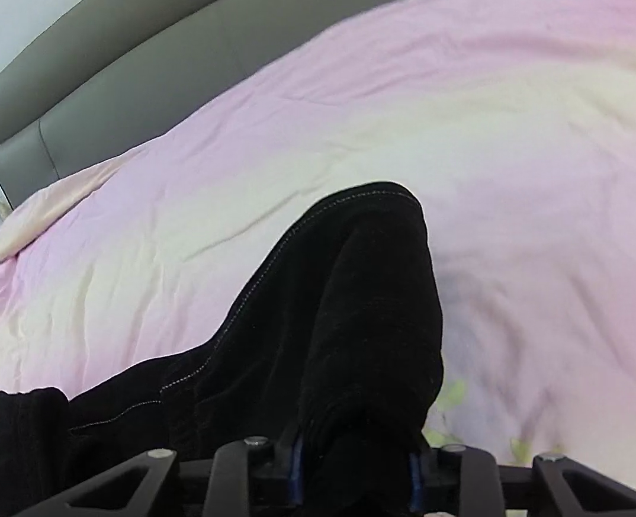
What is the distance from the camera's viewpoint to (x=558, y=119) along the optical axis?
34.5 cm

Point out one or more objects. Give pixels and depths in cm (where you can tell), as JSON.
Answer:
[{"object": "bedspread", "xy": [628, 189], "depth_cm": 26.0}, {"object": "pants", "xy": [24, 442]}, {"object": "grey headboard", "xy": [195, 29], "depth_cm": 91.8}]

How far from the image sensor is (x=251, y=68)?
3.085 feet

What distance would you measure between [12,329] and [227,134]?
1.615 ft

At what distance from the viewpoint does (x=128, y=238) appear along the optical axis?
575 mm

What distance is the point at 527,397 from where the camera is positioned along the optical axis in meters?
0.203

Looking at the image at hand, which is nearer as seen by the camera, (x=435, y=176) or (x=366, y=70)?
(x=435, y=176)

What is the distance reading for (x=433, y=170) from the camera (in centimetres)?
36.9

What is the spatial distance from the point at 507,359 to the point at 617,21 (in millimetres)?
505

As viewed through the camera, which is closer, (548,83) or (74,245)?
(548,83)

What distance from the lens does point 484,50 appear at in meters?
0.466

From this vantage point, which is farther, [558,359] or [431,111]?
[431,111]

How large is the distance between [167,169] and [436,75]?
43.5cm

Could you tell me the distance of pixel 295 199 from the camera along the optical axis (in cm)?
43.7

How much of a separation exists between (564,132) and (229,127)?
48.4cm

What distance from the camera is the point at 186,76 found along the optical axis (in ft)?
3.176

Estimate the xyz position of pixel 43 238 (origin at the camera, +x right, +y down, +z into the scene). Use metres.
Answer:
(-0.600, -0.063, 0.805)

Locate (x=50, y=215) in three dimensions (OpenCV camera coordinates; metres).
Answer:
(-0.603, -0.117, 0.833)
